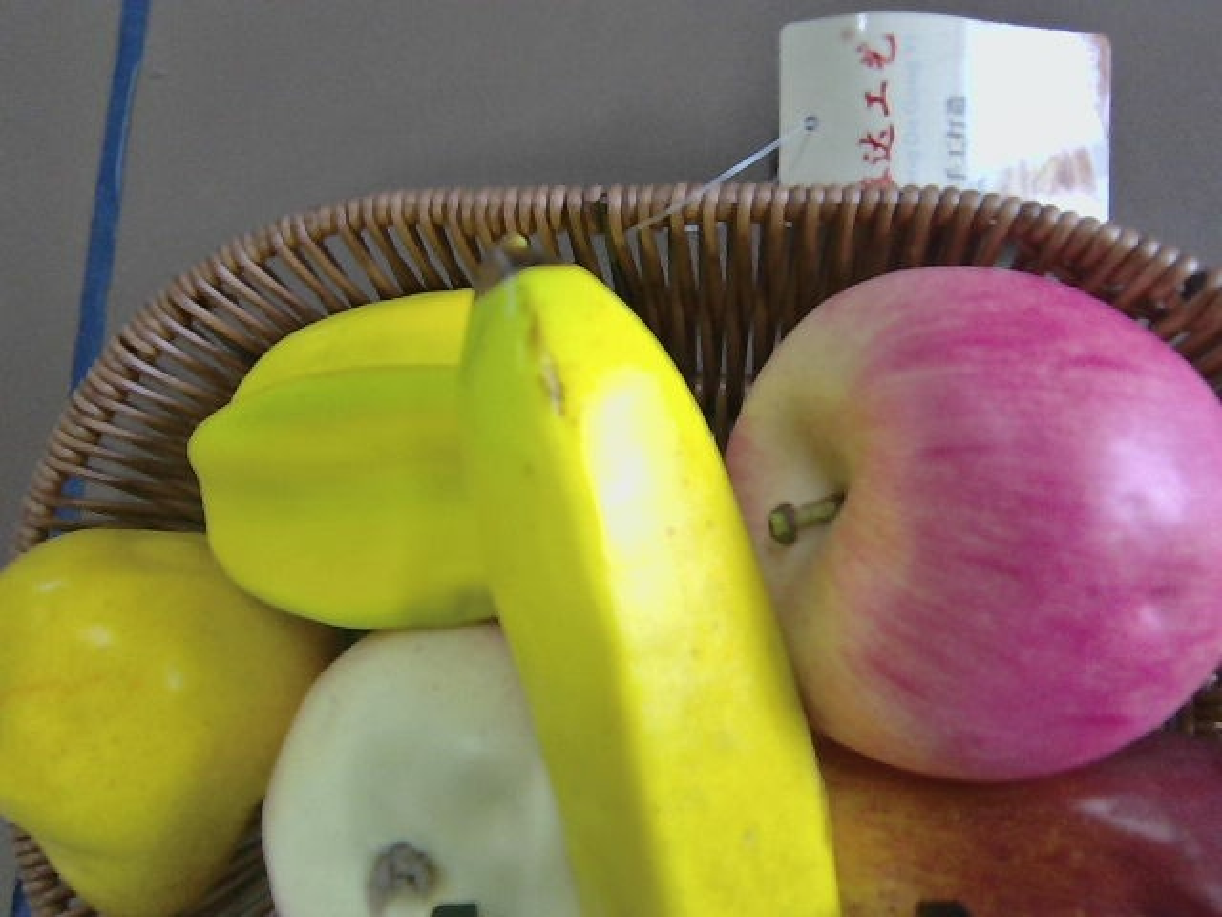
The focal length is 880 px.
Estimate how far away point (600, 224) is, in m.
0.177
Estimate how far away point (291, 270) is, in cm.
19.8
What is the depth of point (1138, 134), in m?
0.189
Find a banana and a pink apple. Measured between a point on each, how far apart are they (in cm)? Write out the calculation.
Banana: pixel (638, 621), depth ≈ 12.0 cm
Pink apple: pixel (999, 612), depth ≈ 11.6 cm
Difference in the image plane ≈ 4.7 cm
Depth difference = 12.0 - 11.6 = 0.4 cm
Total distance = sqrt(difference in the image plane^2 + depth difference^2) = sqrt(4.7^2 + 0.4^2) = 4.7 cm
